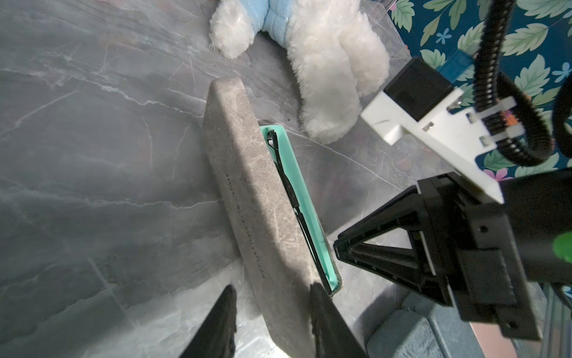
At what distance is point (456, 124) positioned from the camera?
0.358 ft

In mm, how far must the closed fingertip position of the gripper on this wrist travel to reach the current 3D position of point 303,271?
16

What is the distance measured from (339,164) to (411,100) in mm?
143

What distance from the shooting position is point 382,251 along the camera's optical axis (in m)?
0.15

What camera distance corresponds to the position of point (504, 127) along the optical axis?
99mm

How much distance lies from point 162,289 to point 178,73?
0.579 feet

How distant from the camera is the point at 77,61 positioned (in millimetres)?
159

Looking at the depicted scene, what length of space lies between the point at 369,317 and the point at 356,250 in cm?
9.7

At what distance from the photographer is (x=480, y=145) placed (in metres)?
0.11

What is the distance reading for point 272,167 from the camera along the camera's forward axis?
11.7 cm

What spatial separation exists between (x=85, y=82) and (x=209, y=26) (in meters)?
0.14

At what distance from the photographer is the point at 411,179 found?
320mm

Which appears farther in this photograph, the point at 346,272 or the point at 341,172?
the point at 341,172

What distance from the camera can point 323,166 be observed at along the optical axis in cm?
24.0

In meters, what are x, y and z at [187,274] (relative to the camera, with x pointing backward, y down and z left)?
(-0.148, 0.065, 0.066)

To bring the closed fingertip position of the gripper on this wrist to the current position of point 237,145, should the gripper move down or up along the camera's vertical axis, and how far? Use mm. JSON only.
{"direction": "up", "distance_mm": 69}

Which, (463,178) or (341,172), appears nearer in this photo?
(463,178)

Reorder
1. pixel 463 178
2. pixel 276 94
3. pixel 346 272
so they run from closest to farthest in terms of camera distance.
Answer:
pixel 463 178 < pixel 346 272 < pixel 276 94

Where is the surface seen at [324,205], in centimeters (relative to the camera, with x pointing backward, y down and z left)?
(-22.3, 2.7, -5.2)

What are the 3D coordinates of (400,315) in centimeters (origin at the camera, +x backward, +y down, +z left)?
(-21.0, 13.3, -13.0)

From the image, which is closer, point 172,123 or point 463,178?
point 463,178

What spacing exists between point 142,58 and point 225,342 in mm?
221

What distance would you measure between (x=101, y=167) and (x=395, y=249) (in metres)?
0.22

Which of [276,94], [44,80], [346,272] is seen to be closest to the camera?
[44,80]

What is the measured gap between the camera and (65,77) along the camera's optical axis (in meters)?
0.15

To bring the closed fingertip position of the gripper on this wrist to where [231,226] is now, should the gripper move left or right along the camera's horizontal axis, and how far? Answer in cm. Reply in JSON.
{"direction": "left", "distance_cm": 4.0}

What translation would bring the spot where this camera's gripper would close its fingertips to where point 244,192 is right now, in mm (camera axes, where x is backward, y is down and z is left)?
(-24, -43, 19)
